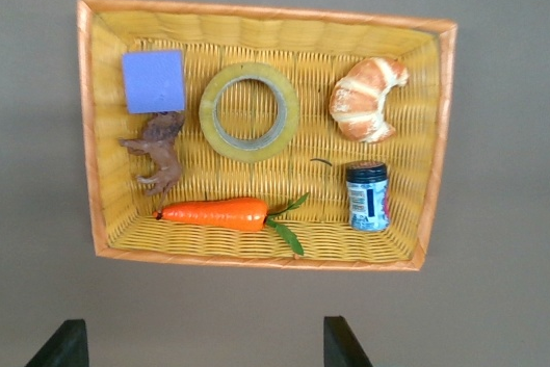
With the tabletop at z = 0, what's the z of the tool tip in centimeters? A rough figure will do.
About 35 cm.
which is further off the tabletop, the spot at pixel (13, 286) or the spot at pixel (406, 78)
The spot at pixel (406, 78).
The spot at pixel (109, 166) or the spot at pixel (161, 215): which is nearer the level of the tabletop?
The spot at pixel (161, 215).
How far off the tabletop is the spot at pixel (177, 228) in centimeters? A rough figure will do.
About 2 cm.
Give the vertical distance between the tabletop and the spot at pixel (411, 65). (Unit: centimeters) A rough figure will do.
About 3 cm.
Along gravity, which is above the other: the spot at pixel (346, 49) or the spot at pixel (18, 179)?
The spot at pixel (346, 49).
